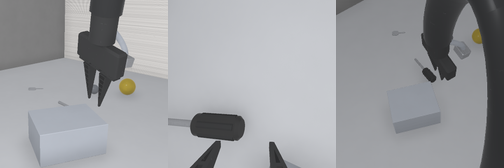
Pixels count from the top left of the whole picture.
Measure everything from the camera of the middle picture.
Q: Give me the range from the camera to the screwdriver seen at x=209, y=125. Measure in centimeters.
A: Roughly 14.9 centimeters from the viewpoint.
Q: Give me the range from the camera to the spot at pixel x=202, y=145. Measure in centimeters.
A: Roughly 18.6 centimeters from the viewpoint.
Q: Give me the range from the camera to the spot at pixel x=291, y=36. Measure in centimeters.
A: Roughly 14.3 centimeters from the viewpoint.
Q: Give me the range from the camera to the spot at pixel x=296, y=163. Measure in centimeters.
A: Roughly 15.1 centimeters from the viewpoint.
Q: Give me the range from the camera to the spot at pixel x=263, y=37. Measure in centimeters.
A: Roughly 15.2 centimeters from the viewpoint.
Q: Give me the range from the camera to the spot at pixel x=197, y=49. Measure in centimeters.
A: Roughly 17.7 centimeters from the viewpoint.
